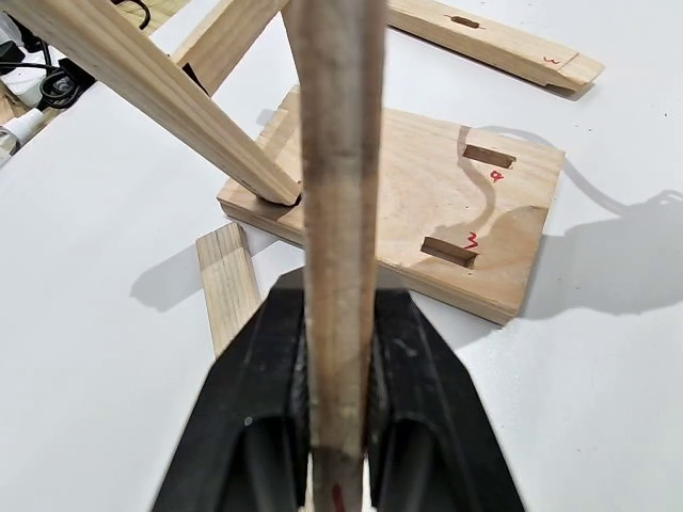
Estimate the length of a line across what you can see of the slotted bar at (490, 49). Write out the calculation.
Actual span: about 4.7 cm
Edges: (484, 65), (501, 23)
Span in pixels = sqrt((501 - 484)^2 + (65 - 23)^2) = 45 px
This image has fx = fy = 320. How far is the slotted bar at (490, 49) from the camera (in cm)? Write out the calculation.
Distance from the camera = focal length * actual span / span in pixels = 320 * 4.7 / 45 = 33.4 cm
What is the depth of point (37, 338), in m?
0.259
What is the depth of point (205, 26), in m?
0.160
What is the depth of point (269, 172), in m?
0.203
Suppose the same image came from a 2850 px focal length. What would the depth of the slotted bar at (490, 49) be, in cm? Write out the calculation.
Distance from the camera = focal length * actual span / span in pixels = 2850 * 4.7 / 45 = 297.7 cm
